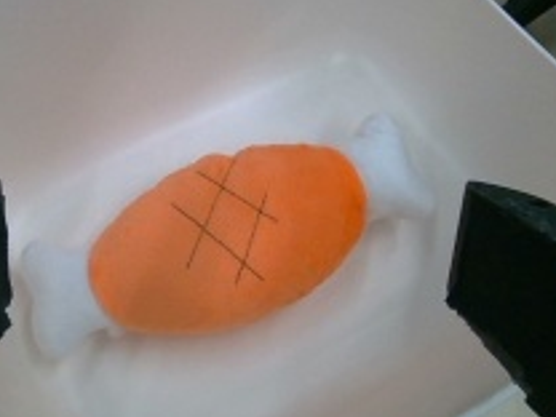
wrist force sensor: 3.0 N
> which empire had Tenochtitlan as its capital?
The Aztec Empire
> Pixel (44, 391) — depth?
25.1 cm
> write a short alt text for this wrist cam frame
An orange plush toy with white bone-shaped ends lies in a white container between two black gripper fingers.
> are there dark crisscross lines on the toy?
Yes, there are.
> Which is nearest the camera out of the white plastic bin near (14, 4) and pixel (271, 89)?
The white plastic bin near (14, 4)
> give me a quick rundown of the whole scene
The camera looks down into a pale, smooth-walled container holding a single soft toy shaped like meat on a bone. The toy has an orange middle with a dark grid pattern and white ends. Black gripper fingers show at the left and right edges.
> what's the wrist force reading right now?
The wrist force sensor reads 3.0 N.
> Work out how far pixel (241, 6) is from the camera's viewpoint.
28.5 cm
